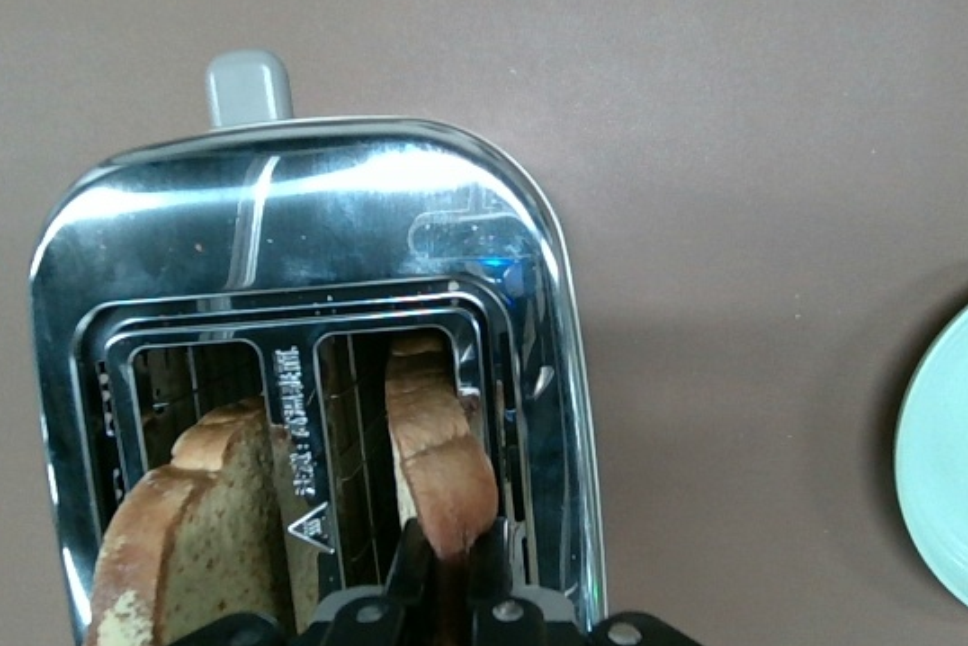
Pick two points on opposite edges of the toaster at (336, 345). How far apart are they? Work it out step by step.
True span ≈ 14.9 cm
Edge pixels: (37, 371), (579, 325)
Apparent span = √((579 − 37)² + (371 − 325)²) = 544 px
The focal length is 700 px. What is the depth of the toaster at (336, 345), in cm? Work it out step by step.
Distance = focal length × true span ÷ apparent span = 700 × 14.9 ÷ 544 = 19.2 cm
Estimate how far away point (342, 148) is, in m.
0.17
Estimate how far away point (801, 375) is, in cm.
35.5
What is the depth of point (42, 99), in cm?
36.6
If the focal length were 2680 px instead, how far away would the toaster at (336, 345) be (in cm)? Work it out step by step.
Distance = focal length × true span ÷ apparent span = 2680 × 14.9 ÷ 544 = 73.4 cm
